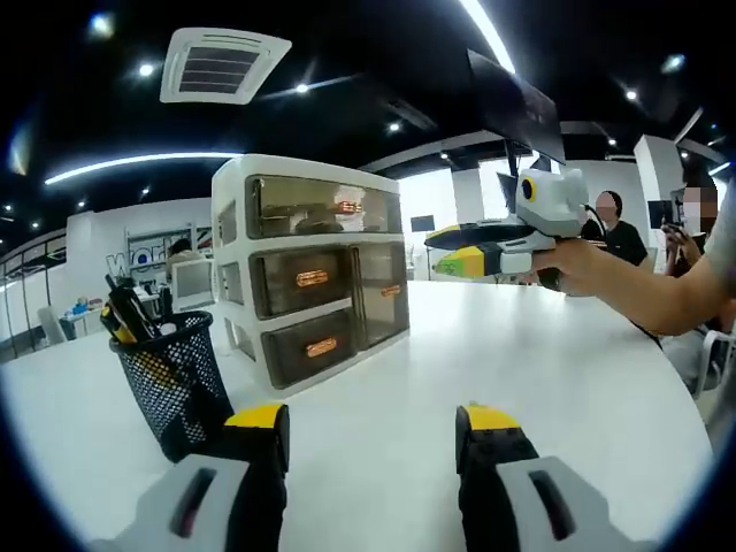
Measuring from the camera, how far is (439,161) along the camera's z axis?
4.225m

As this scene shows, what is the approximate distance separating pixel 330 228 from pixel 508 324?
12.02 inches

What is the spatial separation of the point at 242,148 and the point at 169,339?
4.037m

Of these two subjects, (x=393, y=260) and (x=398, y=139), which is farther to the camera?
(x=398, y=139)

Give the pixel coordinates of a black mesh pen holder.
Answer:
(173, 385)

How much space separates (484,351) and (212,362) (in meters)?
0.286

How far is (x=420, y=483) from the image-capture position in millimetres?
105

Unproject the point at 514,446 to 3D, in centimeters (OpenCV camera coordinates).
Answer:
(5.2, 5.7, 6.4)

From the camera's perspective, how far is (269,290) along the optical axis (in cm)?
20.0

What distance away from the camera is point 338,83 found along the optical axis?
2.007 metres

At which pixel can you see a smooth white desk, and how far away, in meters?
[483,345], 0.285 meters

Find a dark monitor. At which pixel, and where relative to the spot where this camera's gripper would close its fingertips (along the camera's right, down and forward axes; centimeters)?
(515, 104), offset (53.6, -74.7, 46.2)

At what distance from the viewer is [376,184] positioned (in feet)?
0.960

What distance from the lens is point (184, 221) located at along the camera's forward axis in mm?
3691

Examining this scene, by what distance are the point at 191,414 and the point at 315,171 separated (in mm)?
239

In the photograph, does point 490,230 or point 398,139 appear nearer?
point 490,230

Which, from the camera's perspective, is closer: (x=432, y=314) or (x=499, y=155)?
(x=432, y=314)

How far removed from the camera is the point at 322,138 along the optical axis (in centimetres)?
328.4

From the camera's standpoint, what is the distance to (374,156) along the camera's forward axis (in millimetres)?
4283

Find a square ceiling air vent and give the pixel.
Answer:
[221,63]

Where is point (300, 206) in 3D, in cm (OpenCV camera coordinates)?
(-7.0, -8.0, 21.6)
